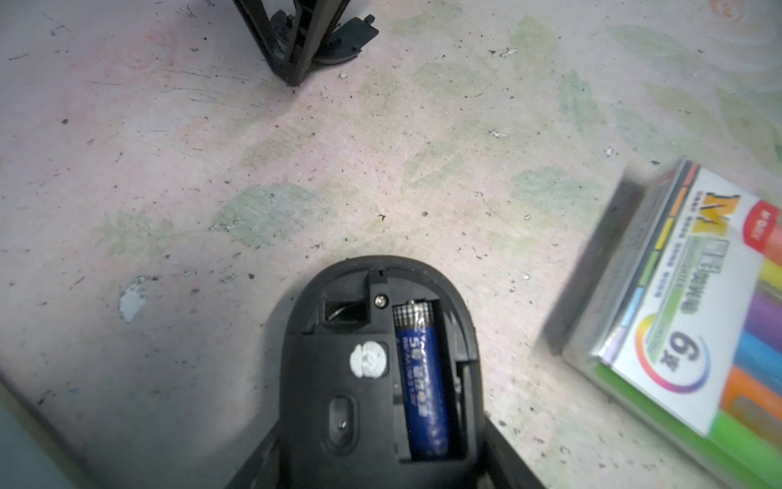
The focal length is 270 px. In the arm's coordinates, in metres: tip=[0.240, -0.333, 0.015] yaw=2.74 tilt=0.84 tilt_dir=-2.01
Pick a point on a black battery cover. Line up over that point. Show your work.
Black battery cover: at (350, 38)
Spot straight below the gripper: (382, 416)
Error right in the image ~ -0.017 m
Error up in the image ~ 0.178 m
Image right, in the arm's axes = (cos(yaw), sin(yaw)) = (cos(2.74), sin(2.74)) = (-0.920, 0.391)
Image up, in the arm's axes = (-sin(yaw), cos(yaw)) = (-0.391, -0.920)
Move = error right * image right + error up * image up = -0.017 * (-0.920, 0.391) + 0.178 * (-0.391, -0.920) = (-0.054, -0.170) m
Target = tip + move = (0.240, -0.333) + (-0.054, -0.170) = (0.186, -0.503) m
Length of the move = sqrt((-0.054)**2 + (-0.170)**2) = 0.178 m
Lined up already (within 0.02 m)? 0.178 >= 0.02, so no
